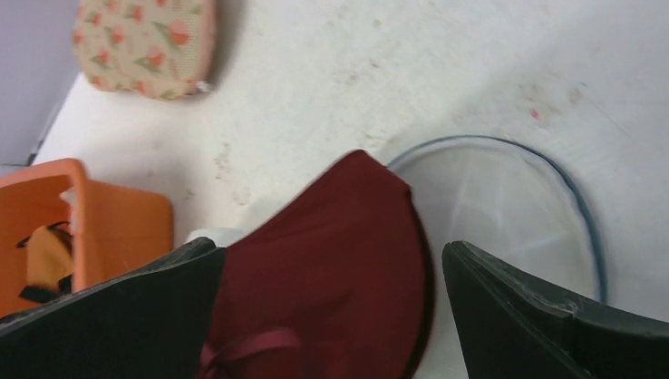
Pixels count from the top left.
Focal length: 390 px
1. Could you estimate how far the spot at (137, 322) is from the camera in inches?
3.4in.
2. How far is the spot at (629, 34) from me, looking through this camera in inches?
7.5in.
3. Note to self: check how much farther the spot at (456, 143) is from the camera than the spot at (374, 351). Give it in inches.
2.4in.
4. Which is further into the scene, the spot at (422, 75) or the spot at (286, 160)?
The spot at (286, 160).
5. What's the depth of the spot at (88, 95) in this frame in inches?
24.6in.
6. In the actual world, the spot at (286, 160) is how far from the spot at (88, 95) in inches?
18.5in.
